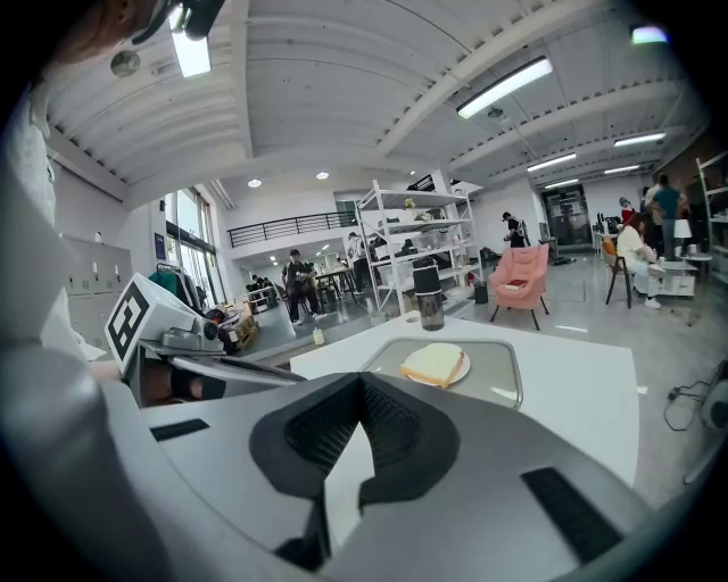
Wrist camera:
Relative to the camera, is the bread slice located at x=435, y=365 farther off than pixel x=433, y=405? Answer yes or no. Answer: yes
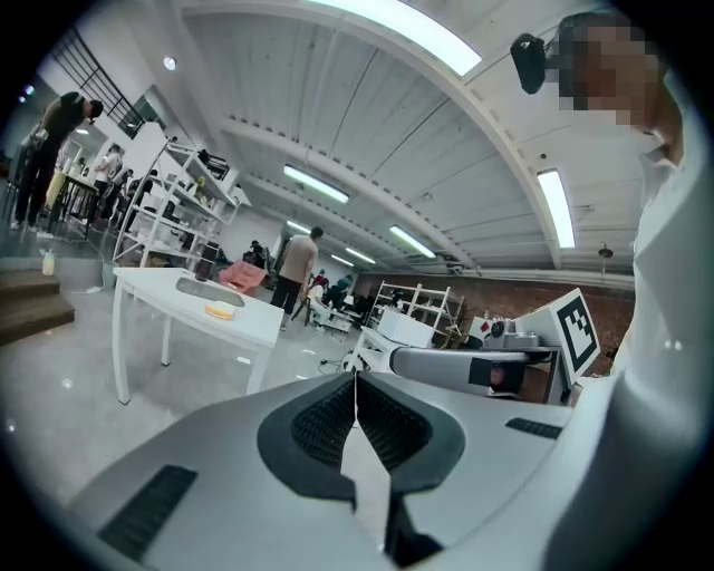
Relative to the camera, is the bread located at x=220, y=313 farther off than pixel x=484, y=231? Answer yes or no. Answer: no
